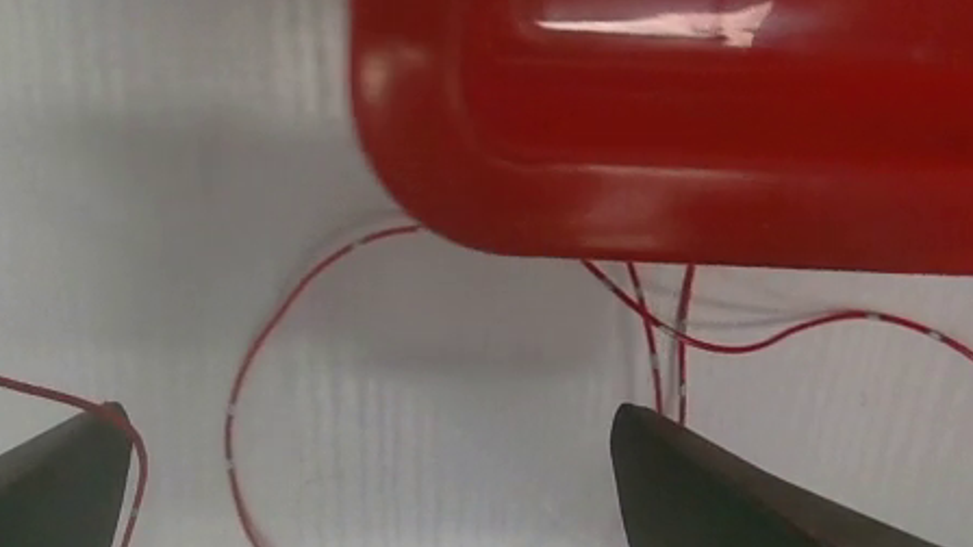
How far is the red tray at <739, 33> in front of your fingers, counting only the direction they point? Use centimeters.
6.2
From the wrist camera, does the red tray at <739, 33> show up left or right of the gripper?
right
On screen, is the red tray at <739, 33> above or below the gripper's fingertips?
above
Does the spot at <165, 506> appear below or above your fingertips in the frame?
below
